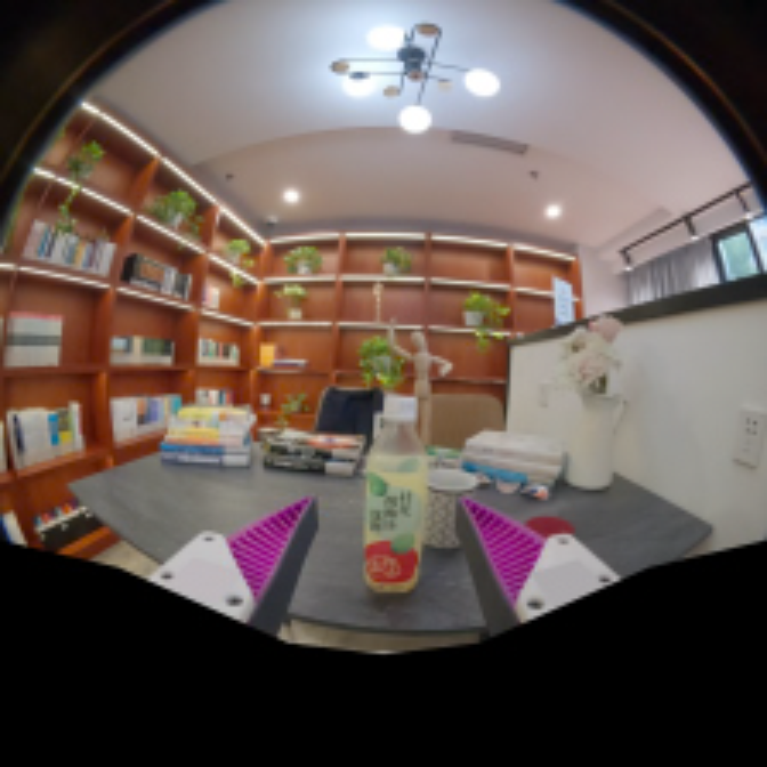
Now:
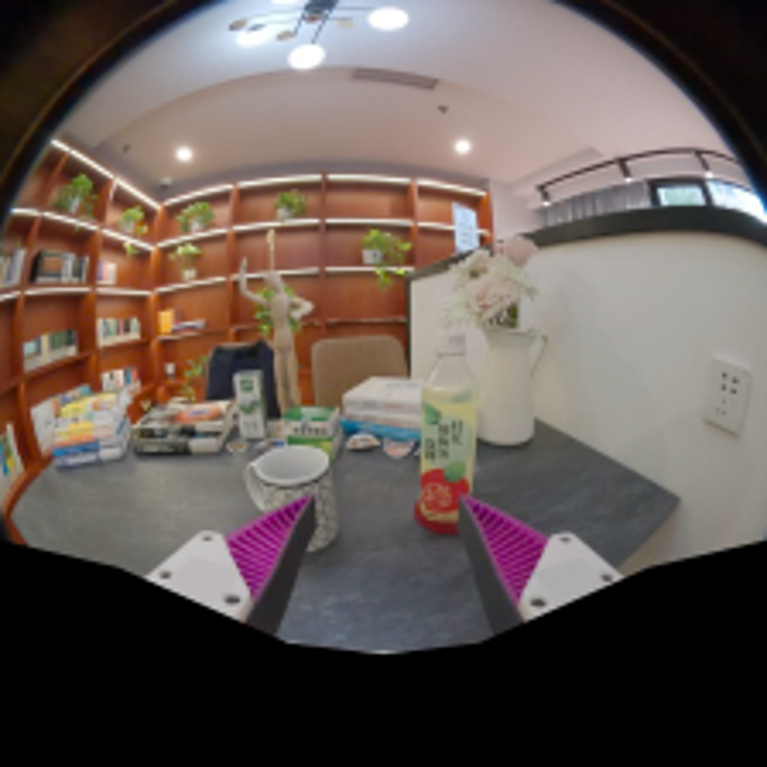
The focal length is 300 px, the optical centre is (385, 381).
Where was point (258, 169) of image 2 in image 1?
[365, 222]
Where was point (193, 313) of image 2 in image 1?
[295, 351]
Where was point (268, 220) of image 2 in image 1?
[375, 274]
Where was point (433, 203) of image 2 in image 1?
[528, 268]
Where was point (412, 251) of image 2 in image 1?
[510, 316]
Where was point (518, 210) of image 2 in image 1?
[604, 275]
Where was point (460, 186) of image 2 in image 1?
[552, 251]
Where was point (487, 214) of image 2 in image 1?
[577, 279]
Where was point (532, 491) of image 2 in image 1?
[607, 520]
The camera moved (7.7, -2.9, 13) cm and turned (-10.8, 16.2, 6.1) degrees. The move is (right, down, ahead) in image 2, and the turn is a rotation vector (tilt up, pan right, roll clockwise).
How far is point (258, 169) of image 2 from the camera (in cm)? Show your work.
Match in image 1: (365, 222)
Lens distortion: too large to triangulate
Depth ~ 194.6 cm
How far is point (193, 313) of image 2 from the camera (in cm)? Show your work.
Match in image 1: (295, 351)
Lens distortion: too large to triangulate
Depth ~ 229.3 cm
